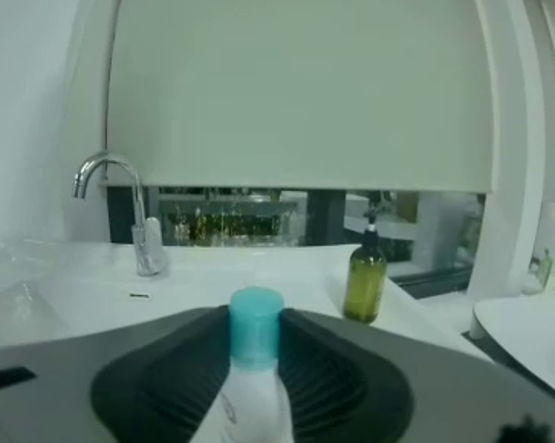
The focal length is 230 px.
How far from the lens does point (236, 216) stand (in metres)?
1.15

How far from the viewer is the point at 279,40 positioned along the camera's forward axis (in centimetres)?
56.4

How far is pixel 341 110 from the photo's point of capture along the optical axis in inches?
25.36

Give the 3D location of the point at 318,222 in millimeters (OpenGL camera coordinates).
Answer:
(153, -4, -852)

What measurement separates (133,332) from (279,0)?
86.1 cm

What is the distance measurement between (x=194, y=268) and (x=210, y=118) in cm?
41.4

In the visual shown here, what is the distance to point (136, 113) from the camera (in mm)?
561

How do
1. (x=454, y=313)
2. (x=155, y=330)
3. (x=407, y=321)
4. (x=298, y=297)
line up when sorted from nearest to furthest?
(x=155, y=330)
(x=407, y=321)
(x=298, y=297)
(x=454, y=313)

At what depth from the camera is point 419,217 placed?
53.17 inches

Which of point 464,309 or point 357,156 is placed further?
point 464,309

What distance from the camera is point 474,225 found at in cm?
123.3

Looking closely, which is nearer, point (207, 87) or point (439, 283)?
point (207, 87)

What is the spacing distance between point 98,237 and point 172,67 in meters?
0.57

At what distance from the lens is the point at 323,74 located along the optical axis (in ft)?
2.00

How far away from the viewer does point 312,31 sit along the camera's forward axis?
0.57 metres

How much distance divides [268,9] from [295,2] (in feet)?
0.32

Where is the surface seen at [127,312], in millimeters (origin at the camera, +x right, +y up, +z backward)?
(-284, -183, -384)

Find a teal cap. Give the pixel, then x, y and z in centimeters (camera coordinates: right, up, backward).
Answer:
[256, 329], at (-0.9, -5.0, -10.3)
